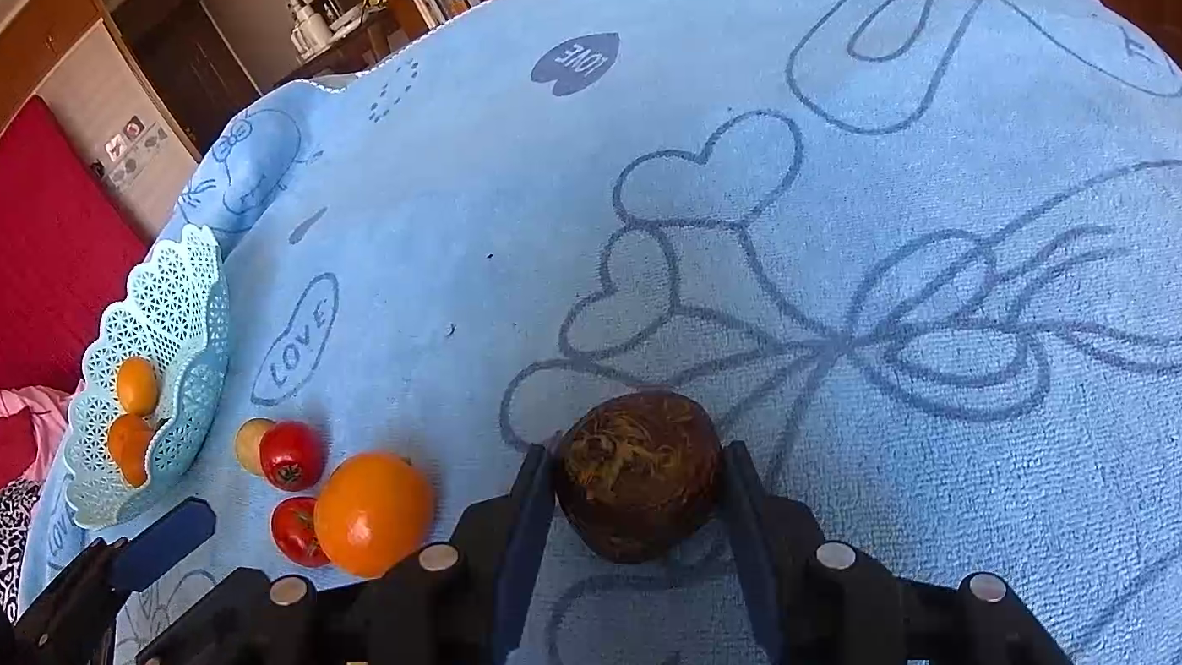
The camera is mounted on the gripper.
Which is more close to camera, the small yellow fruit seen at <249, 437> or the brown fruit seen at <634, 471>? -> The brown fruit
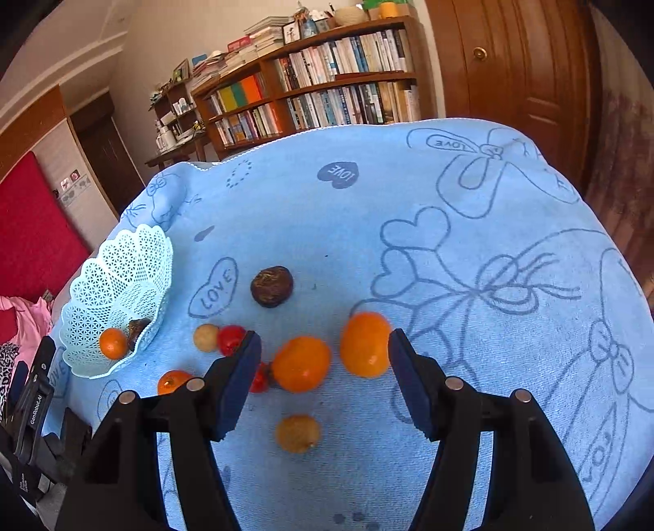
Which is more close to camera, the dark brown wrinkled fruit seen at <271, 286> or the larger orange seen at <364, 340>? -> The larger orange
